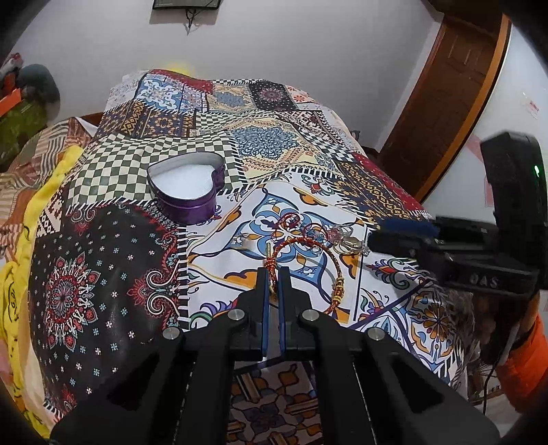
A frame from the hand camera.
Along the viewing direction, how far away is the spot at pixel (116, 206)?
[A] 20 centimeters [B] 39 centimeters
[A] 20 centimeters
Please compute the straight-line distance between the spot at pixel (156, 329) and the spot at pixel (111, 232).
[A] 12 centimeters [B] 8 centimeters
[A] 12 centimeters
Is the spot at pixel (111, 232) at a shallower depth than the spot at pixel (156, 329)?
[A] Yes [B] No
[B] No
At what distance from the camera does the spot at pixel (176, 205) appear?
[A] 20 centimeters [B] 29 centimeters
[A] 20 centimeters
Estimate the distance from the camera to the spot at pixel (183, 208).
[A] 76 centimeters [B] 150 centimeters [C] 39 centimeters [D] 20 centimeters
[D] 20 centimeters
